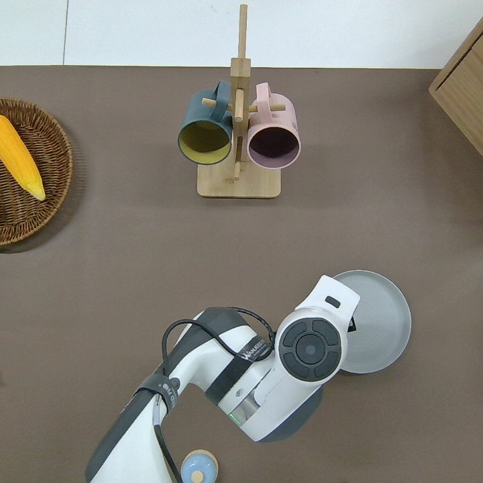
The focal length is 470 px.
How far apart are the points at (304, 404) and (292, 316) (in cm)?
10.3
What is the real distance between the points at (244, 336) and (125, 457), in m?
0.194
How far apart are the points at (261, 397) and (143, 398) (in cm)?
13.2
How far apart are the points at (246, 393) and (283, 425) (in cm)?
5.5
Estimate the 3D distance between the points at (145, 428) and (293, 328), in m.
0.181
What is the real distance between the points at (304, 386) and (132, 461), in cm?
18.9
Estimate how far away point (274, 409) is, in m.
0.525
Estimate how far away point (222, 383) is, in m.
0.543
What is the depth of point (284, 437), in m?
0.542
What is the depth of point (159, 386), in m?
0.491
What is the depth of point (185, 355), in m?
0.530
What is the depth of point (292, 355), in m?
0.502
